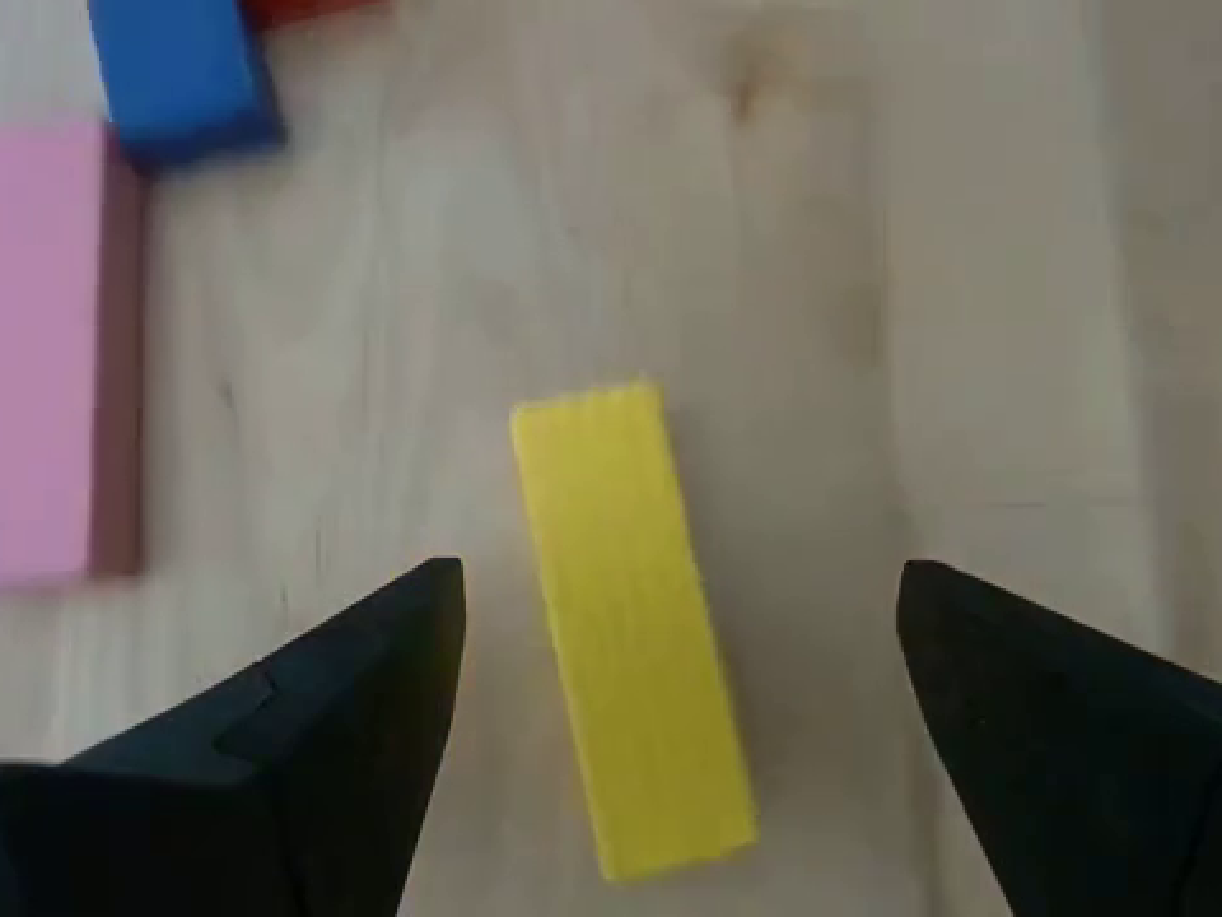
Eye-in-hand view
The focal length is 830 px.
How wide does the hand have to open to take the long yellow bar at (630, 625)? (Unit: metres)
0.024 m
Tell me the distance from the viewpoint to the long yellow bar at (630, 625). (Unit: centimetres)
It's roughly 12.6 cm from the lens.
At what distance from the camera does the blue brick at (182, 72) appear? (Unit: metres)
Somewhere near 0.136 m.
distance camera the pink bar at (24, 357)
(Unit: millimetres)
Roughly 127 mm.
